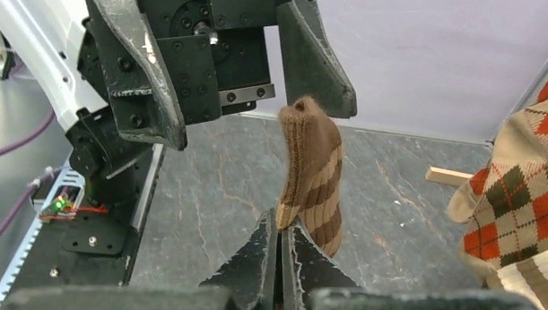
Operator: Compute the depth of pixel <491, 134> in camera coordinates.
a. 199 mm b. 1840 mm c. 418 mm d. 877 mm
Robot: d
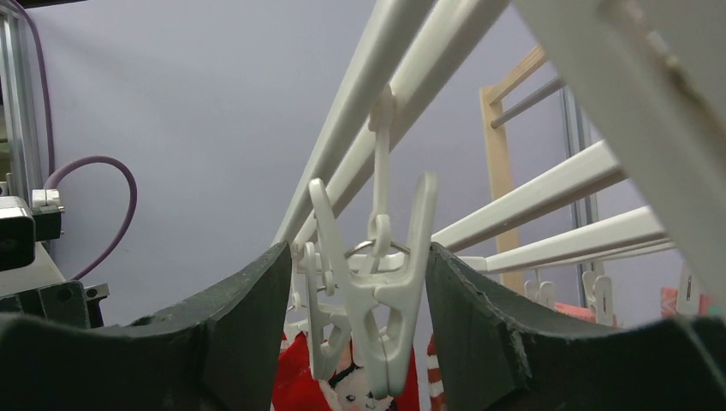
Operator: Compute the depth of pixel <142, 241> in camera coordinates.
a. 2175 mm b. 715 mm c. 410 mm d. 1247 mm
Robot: b
